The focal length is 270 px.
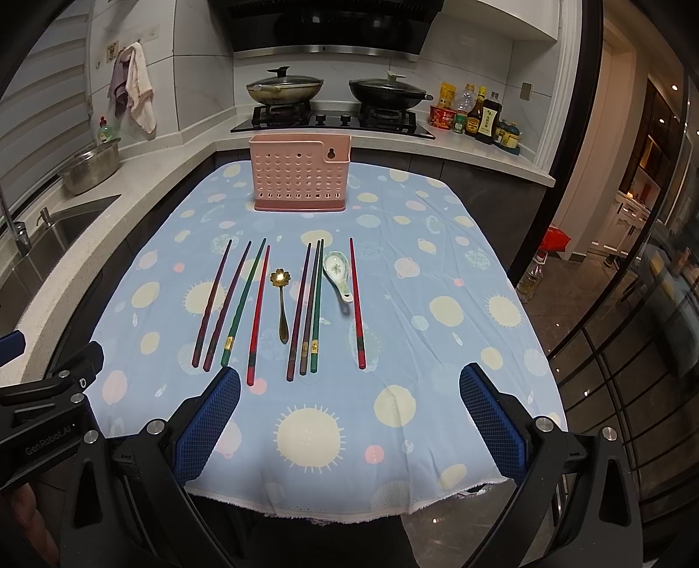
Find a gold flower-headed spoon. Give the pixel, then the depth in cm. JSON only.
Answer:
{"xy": [282, 302], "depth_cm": 34.8}

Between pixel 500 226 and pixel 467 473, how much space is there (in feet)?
3.52

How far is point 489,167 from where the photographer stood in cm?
81.7

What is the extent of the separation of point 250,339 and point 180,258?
218mm

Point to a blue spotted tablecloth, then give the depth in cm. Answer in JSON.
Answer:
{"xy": [393, 332], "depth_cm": 33.0}

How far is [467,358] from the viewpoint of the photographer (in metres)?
0.31

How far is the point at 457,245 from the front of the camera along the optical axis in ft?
1.57

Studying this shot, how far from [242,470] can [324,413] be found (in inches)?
4.04

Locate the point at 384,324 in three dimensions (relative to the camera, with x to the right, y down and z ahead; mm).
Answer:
(42, 39, 338)

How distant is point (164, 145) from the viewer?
2.265 feet

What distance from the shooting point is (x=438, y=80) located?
3.321ft

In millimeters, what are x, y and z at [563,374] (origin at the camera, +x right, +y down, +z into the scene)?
(1183, 451, 1114)

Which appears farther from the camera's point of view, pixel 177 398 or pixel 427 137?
pixel 427 137

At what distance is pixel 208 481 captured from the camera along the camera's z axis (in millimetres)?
187

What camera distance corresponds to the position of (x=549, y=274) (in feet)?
5.54

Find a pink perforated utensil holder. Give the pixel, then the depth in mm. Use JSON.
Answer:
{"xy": [300, 173], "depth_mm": 454}

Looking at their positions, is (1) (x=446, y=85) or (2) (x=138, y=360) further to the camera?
(1) (x=446, y=85)

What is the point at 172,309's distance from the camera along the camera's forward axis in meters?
0.32

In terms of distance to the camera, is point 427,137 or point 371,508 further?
point 427,137

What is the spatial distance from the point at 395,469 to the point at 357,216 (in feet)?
1.42

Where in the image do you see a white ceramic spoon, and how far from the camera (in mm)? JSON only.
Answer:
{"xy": [337, 271], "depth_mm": 393}
